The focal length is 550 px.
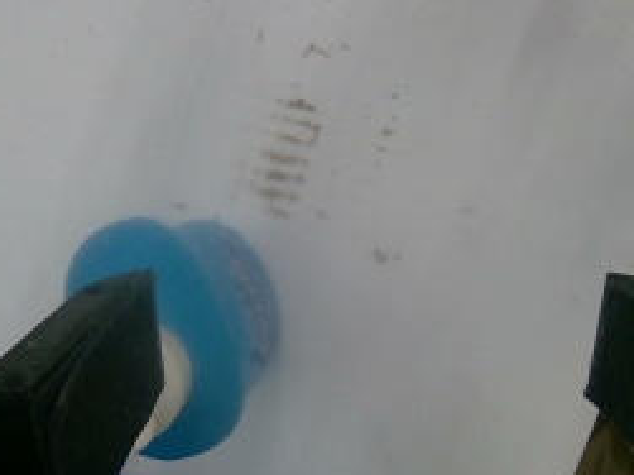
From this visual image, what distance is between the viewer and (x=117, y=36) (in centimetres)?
33.6

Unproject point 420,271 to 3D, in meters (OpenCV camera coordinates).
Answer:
(0.064, 0.021, 0.337)

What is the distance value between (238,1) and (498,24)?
0.157 metres

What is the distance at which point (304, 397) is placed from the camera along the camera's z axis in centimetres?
33.8

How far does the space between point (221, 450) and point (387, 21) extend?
0.283 meters

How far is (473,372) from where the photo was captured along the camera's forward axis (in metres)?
0.338

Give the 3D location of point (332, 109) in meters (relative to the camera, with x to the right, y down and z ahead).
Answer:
(0.009, -0.077, 0.336)

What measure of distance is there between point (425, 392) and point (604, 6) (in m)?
0.260

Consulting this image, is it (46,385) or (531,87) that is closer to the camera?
(46,385)

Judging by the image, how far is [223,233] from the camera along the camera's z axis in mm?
337

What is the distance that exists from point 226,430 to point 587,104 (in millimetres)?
289

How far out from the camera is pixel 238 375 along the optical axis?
0.183 meters

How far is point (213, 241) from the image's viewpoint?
336 mm

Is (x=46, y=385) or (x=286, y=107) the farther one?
(x=286, y=107)

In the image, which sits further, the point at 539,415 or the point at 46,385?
the point at 539,415

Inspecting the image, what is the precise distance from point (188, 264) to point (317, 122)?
175 mm

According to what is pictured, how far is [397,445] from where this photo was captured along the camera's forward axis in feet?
1.109

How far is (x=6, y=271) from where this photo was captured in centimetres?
33.7

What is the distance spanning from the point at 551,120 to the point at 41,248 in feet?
1.058

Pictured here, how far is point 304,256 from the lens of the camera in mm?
337

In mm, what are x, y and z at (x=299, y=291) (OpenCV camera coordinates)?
(-11, 34, 337)
